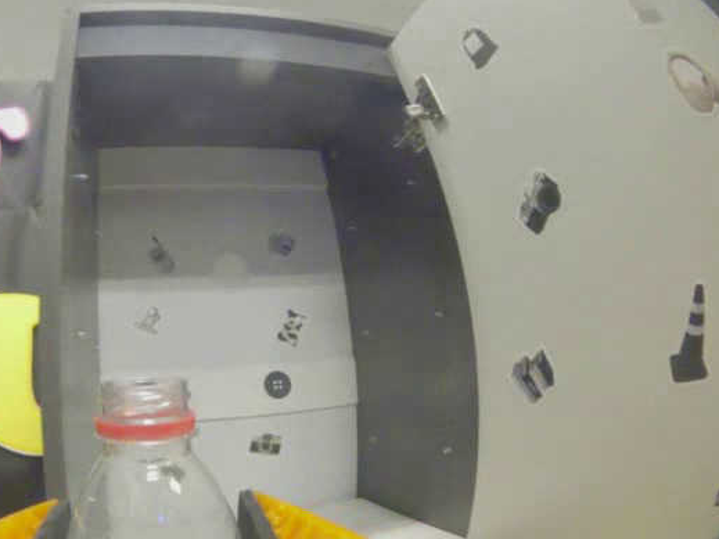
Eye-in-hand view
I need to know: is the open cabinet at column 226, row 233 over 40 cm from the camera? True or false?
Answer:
True
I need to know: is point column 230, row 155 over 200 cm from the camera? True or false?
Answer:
False
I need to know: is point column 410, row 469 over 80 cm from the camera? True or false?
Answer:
False
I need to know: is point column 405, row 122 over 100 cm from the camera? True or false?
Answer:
False
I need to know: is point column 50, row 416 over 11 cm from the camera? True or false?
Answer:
True
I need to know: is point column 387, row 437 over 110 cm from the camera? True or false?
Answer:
False
